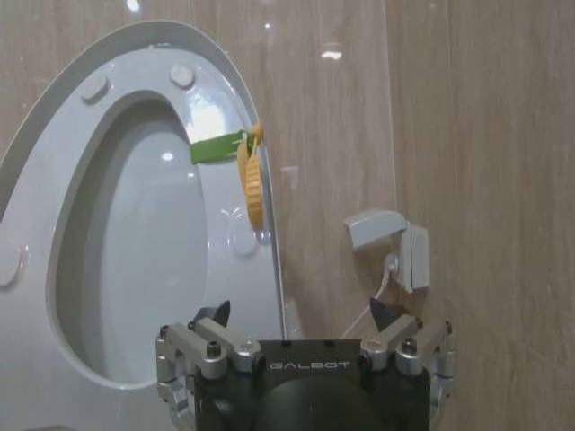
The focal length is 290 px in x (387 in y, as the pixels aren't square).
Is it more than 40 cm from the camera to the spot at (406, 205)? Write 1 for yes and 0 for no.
1

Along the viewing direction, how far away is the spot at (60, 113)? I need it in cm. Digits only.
41.3

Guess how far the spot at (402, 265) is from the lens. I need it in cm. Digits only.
58.9

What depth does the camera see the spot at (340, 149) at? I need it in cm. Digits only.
66.4

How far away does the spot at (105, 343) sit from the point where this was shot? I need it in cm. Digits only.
39.3

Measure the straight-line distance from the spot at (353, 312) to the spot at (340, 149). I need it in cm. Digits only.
27.6

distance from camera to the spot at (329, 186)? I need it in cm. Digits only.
65.9

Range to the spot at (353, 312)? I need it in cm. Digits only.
64.1

